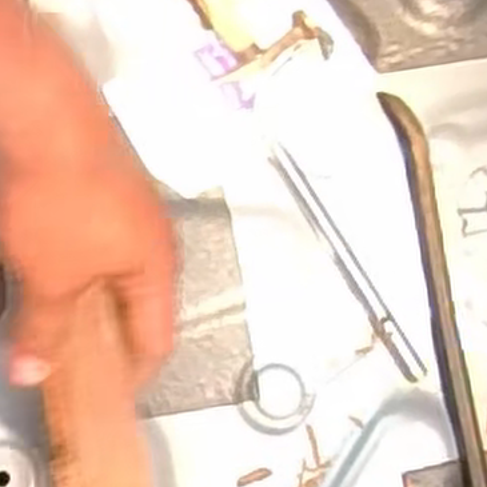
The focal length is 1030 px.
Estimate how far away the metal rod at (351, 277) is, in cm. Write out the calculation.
Edges: (272, 144), (421, 382)
Actual size ≈ 22.1 cm
Size in pixels = √((421 − 272)² + (382 − 144)²) = 281 px
Depth = focal length × actual size ÷ size in pixels = 1030 × 22.1 ÷ 281 = 81.0 cm
